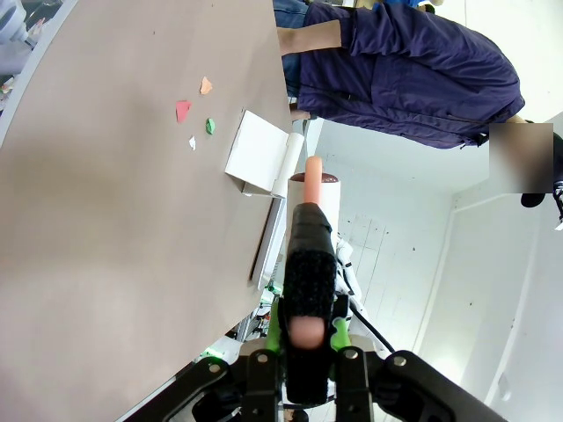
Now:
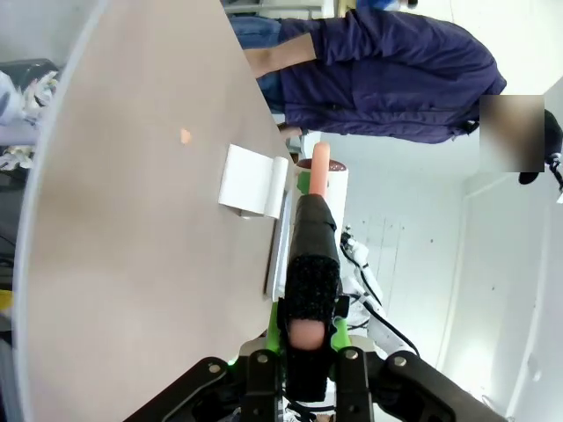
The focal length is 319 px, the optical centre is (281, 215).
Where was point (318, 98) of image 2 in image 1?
[335, 85]
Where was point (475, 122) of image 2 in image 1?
[486, 135]
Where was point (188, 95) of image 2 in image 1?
[217, 47]
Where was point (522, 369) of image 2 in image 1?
[491, 389]
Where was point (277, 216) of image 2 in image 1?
[283, 196]
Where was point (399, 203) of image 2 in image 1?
[387, 208]
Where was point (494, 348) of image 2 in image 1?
[465, 364]
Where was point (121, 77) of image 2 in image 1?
out of view
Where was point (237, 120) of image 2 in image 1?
[256, 89]
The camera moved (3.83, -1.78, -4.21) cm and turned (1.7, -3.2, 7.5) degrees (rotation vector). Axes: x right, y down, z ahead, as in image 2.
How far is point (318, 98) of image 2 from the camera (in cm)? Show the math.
In image 1: (335, 85)
Lens distortion: too large to triangulate
Depth by eye ≈ 80.8 cm
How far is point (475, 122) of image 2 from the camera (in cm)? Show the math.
In image 1: (486, 135)
Lens distortion: too large to triangulate
Depth by eye ≈ 78.5 cm
